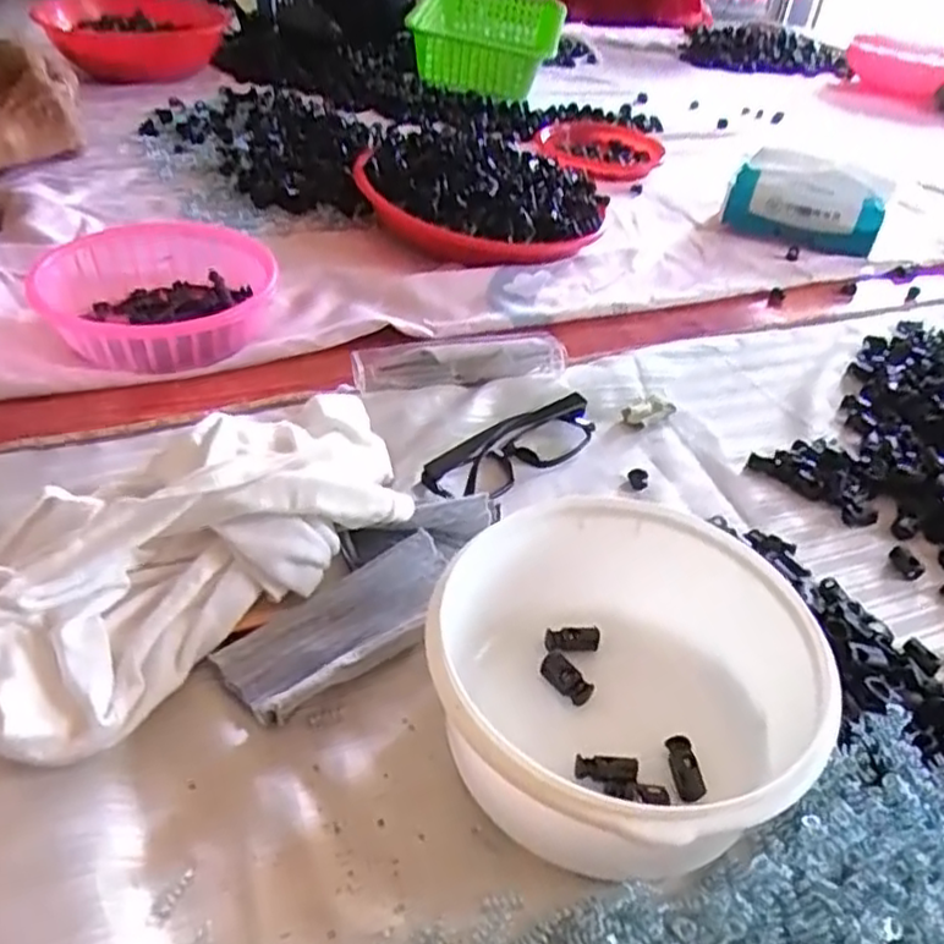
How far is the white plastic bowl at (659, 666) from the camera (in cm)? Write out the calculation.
Edges: (430, 677), (839, 677)
Physical size ~ 17.7 cm
Size in pixels = 839 - 430 = 409 px
Focal length ~ 790 px
Depth = focal length * physical size / size in pixels = 790 * 17.7 / 409 = 34.2 cm
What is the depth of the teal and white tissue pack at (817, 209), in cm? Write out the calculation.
Edges: (729, 185), (884, 220)
Physical size ~ 16.6 cm
Size in pixels = sqrt((884 - 729)**2 + (220 - 185)**2) = 159 px
Depth = focal length * physical size / size in pixels = 790 * 16.6 / 159 = 82.5 cm
